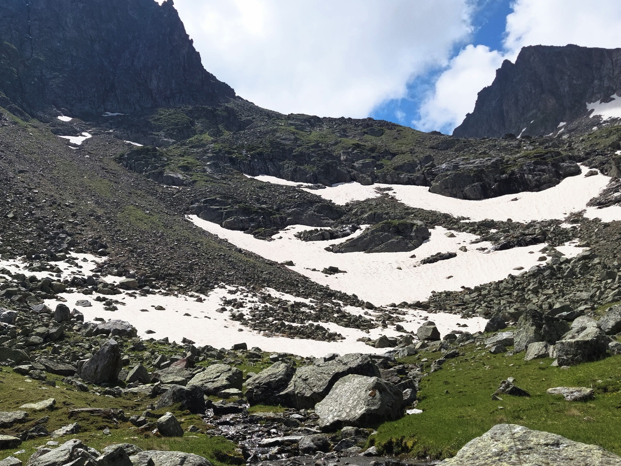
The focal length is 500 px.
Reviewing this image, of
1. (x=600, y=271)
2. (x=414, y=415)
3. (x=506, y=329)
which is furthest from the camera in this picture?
(x=600, y=271)

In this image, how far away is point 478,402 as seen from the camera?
23622mm

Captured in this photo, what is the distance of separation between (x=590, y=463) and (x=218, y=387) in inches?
896

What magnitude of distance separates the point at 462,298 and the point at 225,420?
48.8m

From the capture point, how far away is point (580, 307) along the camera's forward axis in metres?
44.9

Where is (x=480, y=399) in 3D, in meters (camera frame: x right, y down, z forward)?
(7.78, 7.65, 23.93)

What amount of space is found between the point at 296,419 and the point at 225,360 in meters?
17.7

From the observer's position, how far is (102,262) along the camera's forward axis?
217 feet

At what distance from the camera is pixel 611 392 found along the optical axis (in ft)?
69.0

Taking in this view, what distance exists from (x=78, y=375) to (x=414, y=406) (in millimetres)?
19992

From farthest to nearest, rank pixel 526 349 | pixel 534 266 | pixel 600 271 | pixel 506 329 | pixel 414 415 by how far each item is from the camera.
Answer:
pixel 534 266
pixel 600 271
pixel 506 329
pixel 526 349
pixel 414 415

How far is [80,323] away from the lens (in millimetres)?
42688

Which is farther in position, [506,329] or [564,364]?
[506,329]

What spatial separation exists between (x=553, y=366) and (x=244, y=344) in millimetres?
27535

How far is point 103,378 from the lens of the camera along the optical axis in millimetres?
30367

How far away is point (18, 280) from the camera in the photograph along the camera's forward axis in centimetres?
4972

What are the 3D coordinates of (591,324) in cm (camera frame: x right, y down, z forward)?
(1645, 529, 3035)

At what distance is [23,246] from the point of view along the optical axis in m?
62.6

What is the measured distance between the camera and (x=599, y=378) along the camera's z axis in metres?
22.9

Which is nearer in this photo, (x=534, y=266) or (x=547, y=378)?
(x=547, y=378)

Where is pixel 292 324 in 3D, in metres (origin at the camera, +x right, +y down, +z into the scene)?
(-2.09, 10.15, 56.88)

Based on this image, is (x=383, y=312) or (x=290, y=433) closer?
(x=290, y=433)

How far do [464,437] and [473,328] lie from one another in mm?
38182
